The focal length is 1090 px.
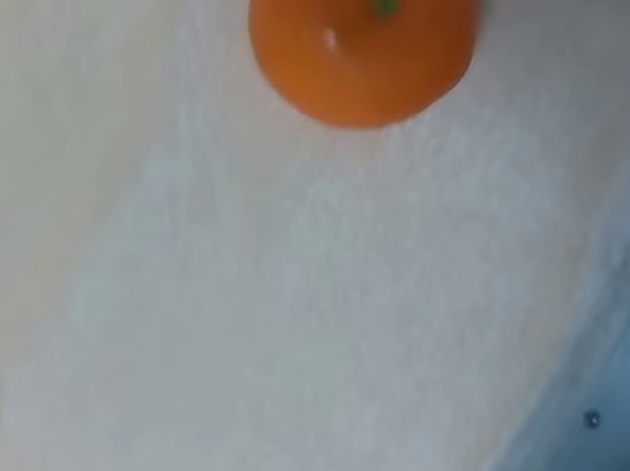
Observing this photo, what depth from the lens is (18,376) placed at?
358 mm

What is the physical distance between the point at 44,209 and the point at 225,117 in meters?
0.068

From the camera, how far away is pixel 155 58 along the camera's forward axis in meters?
0.359

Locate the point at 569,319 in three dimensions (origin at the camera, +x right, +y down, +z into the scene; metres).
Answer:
(0.089, 0.029, 0.395)

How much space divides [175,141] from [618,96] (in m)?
0.156

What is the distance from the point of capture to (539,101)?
0.386 metres

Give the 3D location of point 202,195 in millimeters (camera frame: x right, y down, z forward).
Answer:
(-38, -14, 366)

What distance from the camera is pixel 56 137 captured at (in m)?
0.354

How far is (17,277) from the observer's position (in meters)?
0.355

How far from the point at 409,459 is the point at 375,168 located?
102 mm

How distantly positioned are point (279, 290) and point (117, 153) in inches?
2.84

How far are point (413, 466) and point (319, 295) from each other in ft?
0.223

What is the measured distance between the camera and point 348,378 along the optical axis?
1.251ft

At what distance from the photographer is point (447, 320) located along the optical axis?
0.386 meters

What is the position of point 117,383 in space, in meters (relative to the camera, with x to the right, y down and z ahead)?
(-0.066, 0.050, 0.366)

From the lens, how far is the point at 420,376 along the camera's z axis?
1.265ft

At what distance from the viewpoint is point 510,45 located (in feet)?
1.259

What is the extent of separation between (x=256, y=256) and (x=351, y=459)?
3.08 inches
